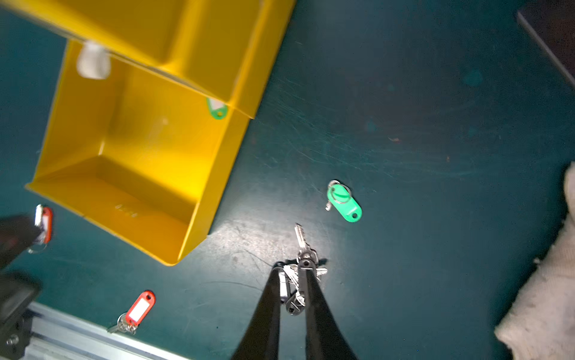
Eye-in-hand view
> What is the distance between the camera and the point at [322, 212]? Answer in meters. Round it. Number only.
0.25
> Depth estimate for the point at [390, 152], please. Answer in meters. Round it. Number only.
0.24
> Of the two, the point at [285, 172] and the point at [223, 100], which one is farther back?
point at [285, 172]
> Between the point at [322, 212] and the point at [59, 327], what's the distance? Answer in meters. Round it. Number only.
0.42
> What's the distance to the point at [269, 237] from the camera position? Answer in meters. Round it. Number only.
0.26
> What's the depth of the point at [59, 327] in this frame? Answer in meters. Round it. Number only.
0.30
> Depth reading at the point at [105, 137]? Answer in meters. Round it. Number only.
0.27
